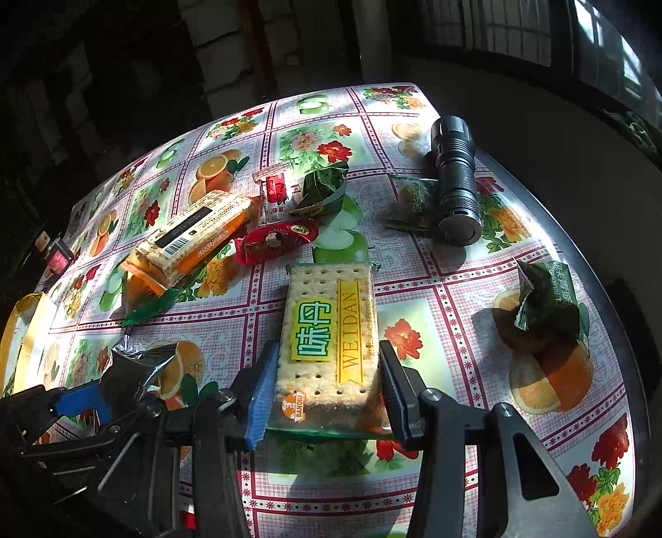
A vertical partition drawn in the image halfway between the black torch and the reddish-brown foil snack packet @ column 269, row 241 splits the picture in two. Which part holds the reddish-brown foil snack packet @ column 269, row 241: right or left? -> Left.
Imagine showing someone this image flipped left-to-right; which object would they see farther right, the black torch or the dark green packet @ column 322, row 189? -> The dark green packet.
